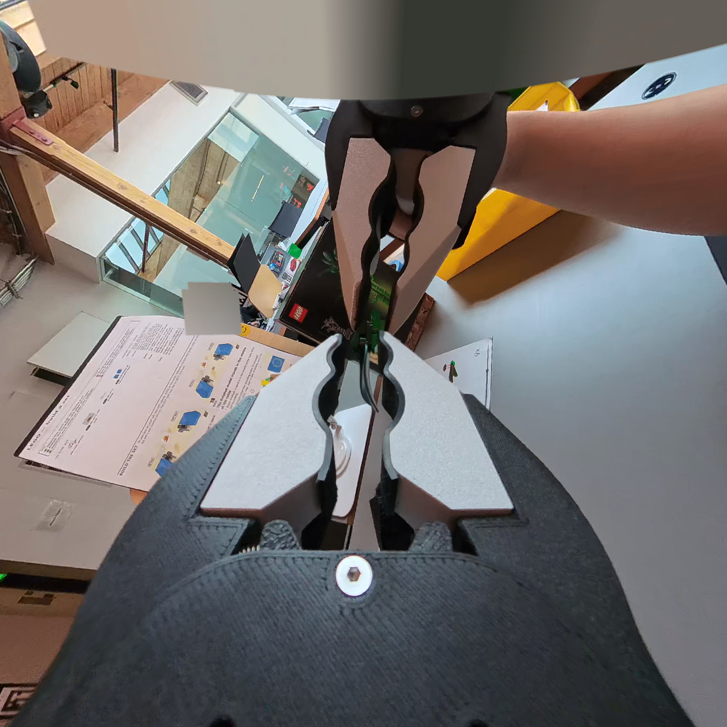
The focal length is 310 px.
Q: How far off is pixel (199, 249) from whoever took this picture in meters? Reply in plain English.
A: It's roughly 3.05 metres from the lens.
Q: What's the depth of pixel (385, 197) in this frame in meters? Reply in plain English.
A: Roughly 0.17 metres from the viewpoint.
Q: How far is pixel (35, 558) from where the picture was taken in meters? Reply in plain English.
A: 3.07 metres, roughly.
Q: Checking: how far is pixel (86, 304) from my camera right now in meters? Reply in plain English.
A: 3.90 metres, roughly.
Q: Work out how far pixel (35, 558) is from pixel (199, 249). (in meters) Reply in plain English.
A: Roughly 3.52 metres in a straight line.
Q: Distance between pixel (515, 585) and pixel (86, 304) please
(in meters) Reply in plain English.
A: 5.31 metres or so.
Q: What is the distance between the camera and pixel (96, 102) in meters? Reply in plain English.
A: Estimated at 3.99 metres.
